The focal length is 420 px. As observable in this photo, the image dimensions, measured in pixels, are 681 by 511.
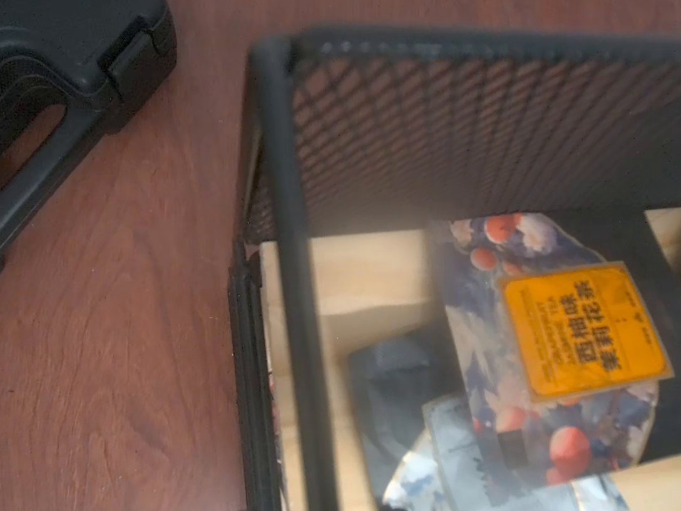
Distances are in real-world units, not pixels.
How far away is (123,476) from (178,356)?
3.07 inches

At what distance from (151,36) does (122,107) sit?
0.139ft

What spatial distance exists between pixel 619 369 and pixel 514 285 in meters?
0.045

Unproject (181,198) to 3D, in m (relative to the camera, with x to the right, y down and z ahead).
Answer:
(-0.109, -0.035, 0.286)

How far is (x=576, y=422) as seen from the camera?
0.466 ft

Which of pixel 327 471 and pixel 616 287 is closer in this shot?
pixel 327 471

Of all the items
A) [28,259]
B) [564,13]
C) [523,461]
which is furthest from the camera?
[564,13]

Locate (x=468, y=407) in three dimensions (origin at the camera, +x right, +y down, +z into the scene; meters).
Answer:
(0.043, 0.049, 0.143)

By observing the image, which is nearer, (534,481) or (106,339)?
(534,481)

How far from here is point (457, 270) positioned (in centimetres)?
14.9

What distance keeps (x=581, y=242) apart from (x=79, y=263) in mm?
278

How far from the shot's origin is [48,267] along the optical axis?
0.259 meters

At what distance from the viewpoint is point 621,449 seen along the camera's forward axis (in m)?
0.144

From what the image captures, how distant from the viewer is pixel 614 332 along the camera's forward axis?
0.495 feet

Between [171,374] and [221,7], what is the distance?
24.8 centimetres

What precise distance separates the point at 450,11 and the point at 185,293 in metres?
0.306

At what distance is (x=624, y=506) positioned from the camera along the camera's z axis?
153mm

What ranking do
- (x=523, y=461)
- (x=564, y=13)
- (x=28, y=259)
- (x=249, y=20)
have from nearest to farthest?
(x=523, y=461) < (x=28, y=259) < (x=249, y=20) < (x=564, y=13)

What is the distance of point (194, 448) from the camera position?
269 mm

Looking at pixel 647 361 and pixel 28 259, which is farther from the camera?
pixel 28 259

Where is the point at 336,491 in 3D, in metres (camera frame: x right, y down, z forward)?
(-0.001, 0.033, 0.060)

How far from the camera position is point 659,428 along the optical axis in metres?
0.148

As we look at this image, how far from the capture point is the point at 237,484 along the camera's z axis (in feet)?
0.897
